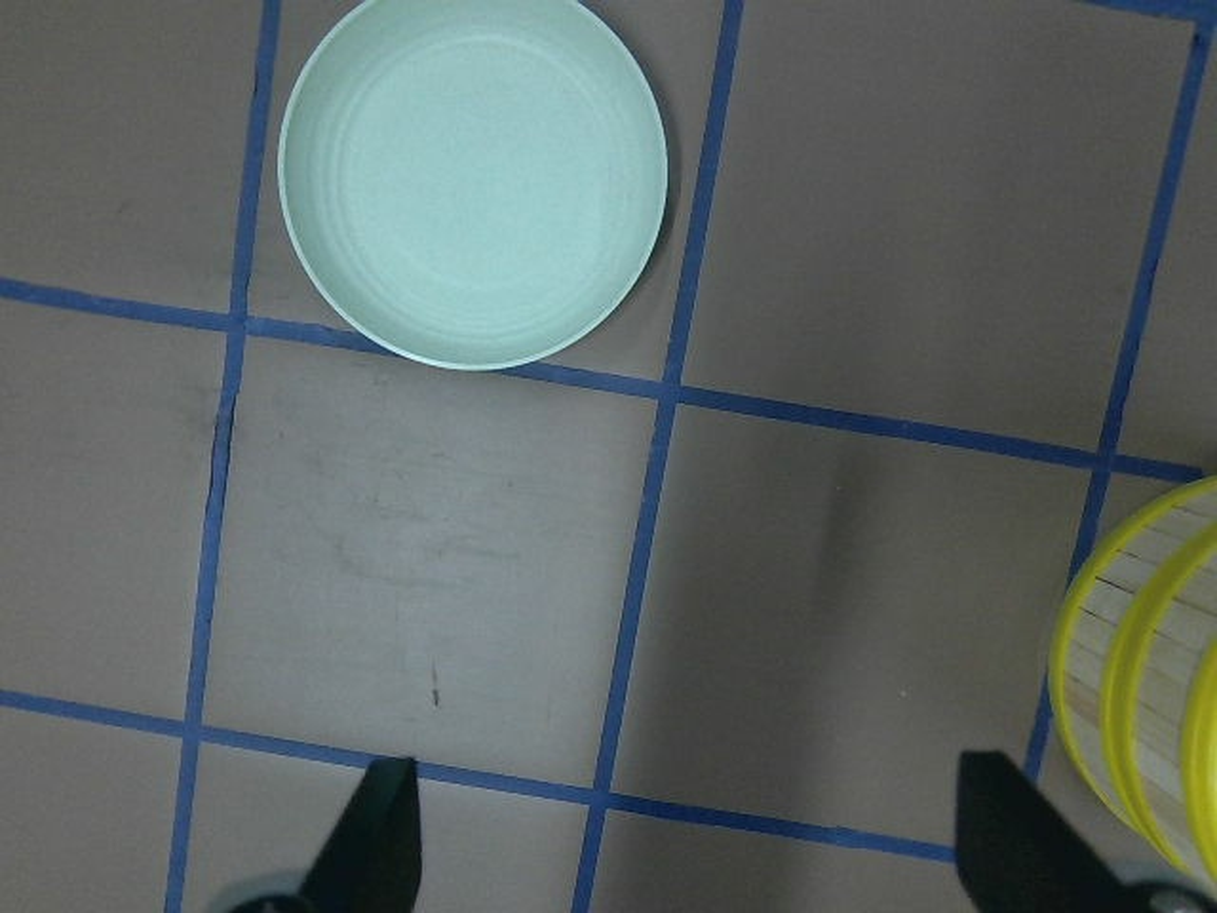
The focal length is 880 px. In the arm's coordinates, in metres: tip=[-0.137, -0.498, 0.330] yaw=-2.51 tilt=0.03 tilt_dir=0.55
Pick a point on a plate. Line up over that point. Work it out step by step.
Plate: at (476, 153)
Spot straight below the gripper: (653, 500)
Offset right in the image ≈ -0.096 m
Offset up in the image ≈ 0.189 m
Image right, in the arm's axes = (cos(yaw), sin(yaw)) = (cos(-2.51), sin(-2.51)) = (-0.807, -0.590)
Image up, in the arm's axes = (-sin(yaw), cos(yaw)) = (0.590, -0.807)
Move = offset right × image right + offset up × image up = -0.096 × (-0.807, -0.590) + 0.189 × (0.590, -0.807) = (0.189, -0.096) m
New position = tip + move = (-0.137, -0.498) + (0.189, -0.096) = (0.052, -0.594) m
Length of the move = √(0.189² + (-0.096)²) = 0.212 m
Lined up to begin with (within 0.02 m)? 0.212 ≥ 0.02, so no
